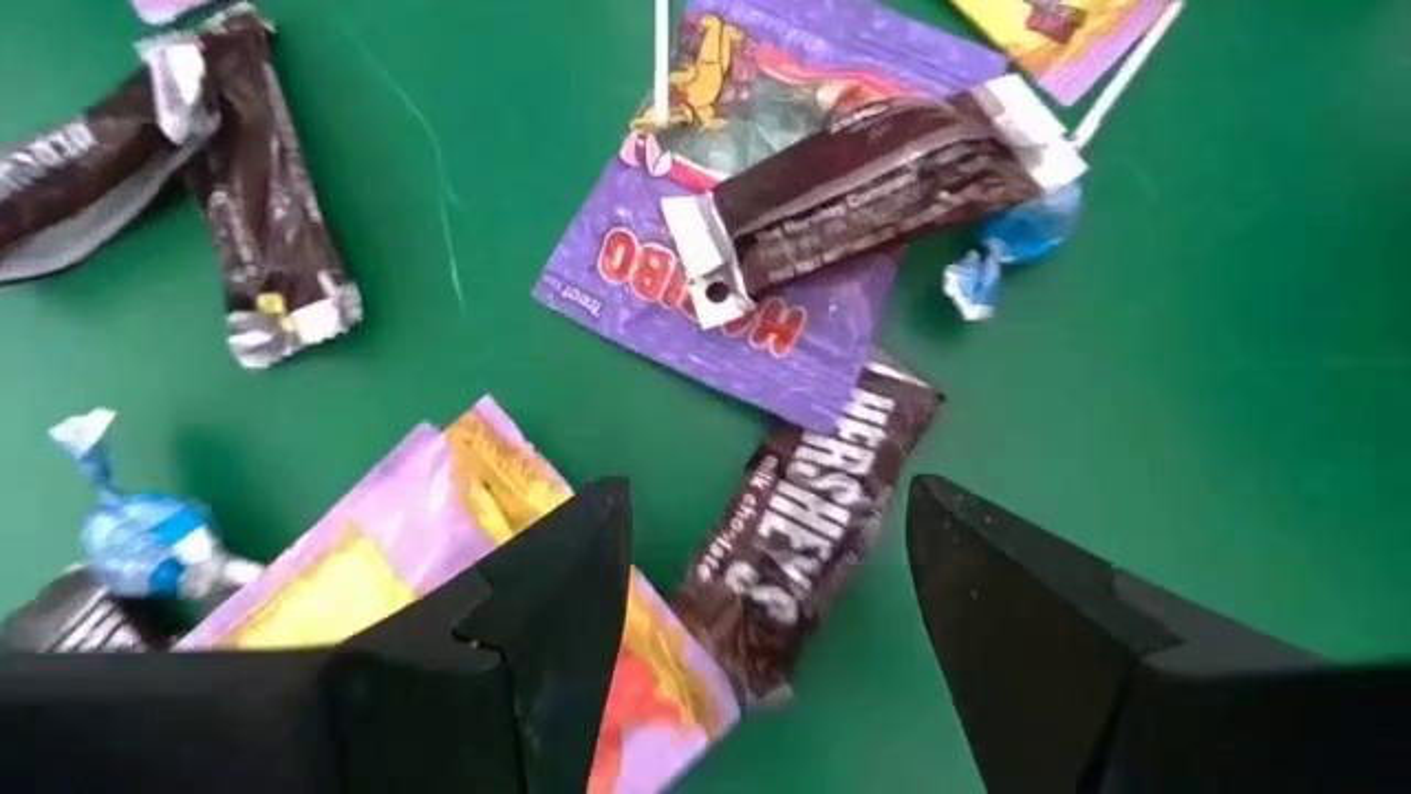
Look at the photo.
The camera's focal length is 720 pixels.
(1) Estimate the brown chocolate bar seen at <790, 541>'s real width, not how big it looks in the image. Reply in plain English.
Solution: The real width of the brown chocolate bar seen at <790, 541> is roughly 2.7 cm.
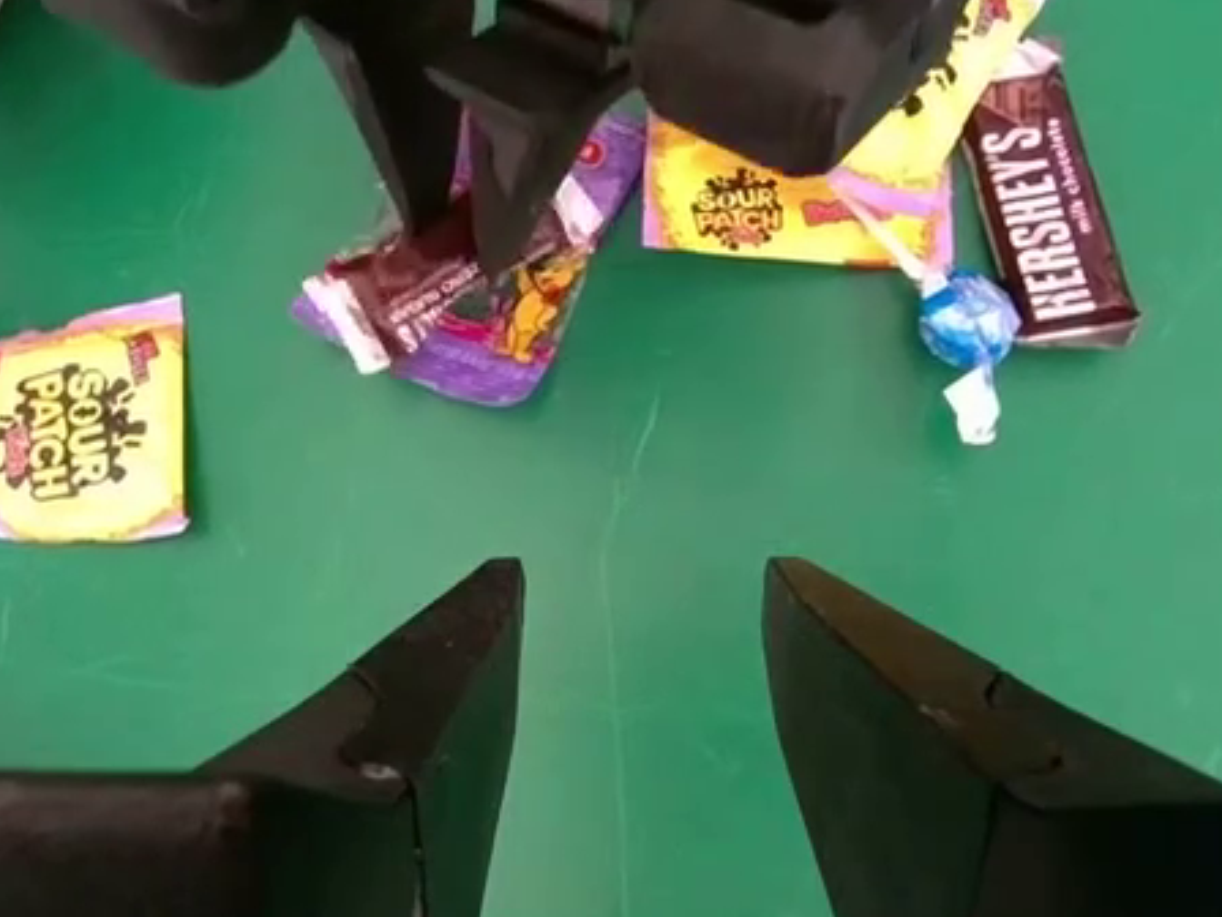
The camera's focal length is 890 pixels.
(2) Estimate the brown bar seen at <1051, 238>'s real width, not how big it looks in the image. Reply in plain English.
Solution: The real width of the brown bar seen at <1051, 238> is roughly 2.8 cm.
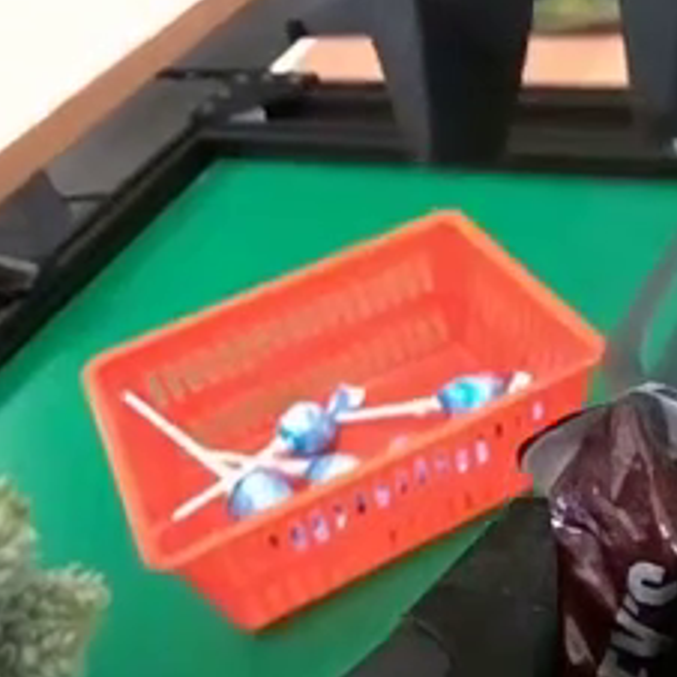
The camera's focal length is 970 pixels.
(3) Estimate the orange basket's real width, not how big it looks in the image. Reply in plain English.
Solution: The real width of the orange basket is roughly 15.3 cm.
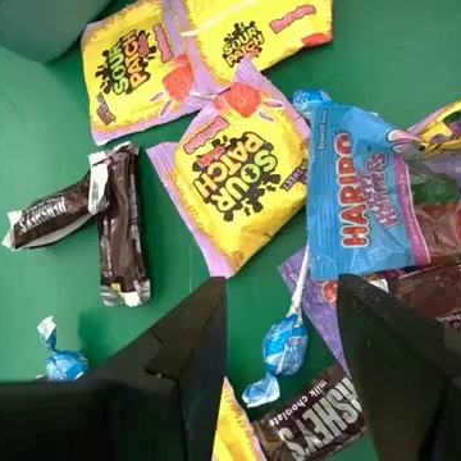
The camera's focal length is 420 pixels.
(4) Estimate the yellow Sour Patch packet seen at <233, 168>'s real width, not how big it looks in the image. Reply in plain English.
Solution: The real width of the yellow Sour Patch packet seen at <233, 168> is roughly 7.3 cm.
